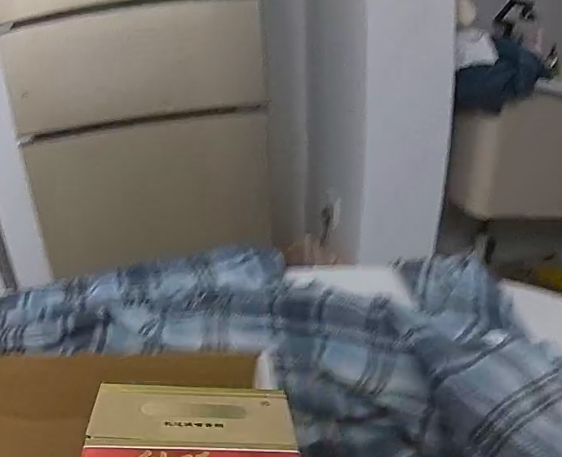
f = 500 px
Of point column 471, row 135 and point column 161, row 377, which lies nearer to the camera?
Of the two, point column 471, row 135 and point column 161, row 377, the one nearest the camera is point column 161, row 377.
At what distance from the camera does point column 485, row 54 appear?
Along the camera's viewing axis, point column 485, row 54 is 116.5 centimeters out.
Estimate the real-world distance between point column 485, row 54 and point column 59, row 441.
Straight-line distance, point column 485, row 54 to point column 59, row 441: 128.1 centimeters.
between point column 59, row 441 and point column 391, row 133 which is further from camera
Of point column 59, row 441 and point column 391, row 133, the more remote from the camera is point column 391, row 133.
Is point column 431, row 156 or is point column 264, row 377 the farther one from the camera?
Depth comparison of point column 431, row 156 and point column 264, row 377: the farther is point column 431, row 156.
